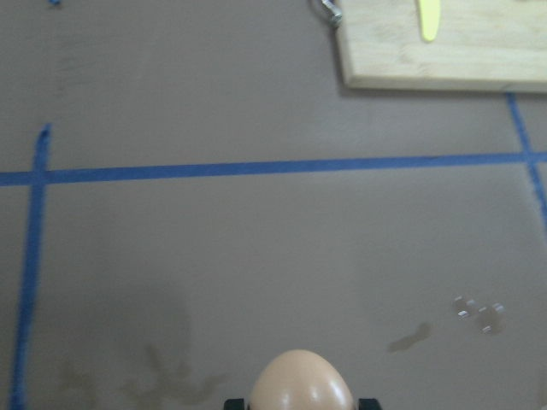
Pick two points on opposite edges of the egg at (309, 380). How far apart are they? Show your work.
Physical size ~ 3.6 cm
Opposite edges: (257, 380), (343, 380)
Apparent size = 343 - 257 = 86 px
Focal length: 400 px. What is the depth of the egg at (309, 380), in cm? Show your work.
Depth = focal length * physical size / apparent size = 400 * 3.6 / 86 = 16.7 cm
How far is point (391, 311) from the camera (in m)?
0.291
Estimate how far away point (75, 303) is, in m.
0.254
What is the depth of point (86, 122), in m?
0.291
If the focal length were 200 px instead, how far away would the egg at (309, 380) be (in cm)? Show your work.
Depth = focal length * physical size / apparent size = 200 * 3.6 / 86 = 8.4 cm
